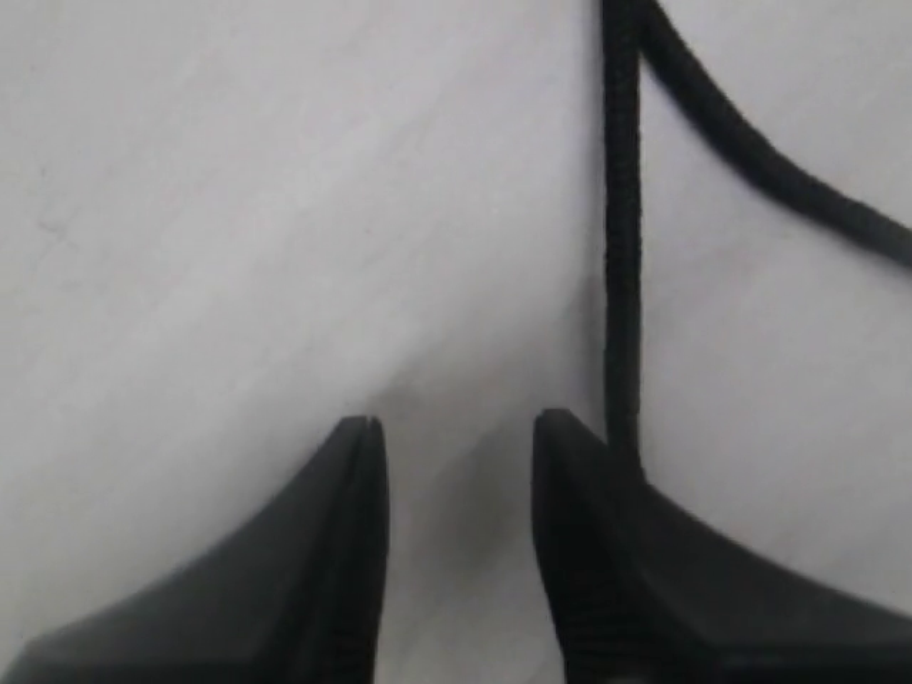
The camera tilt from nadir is 8 deg.
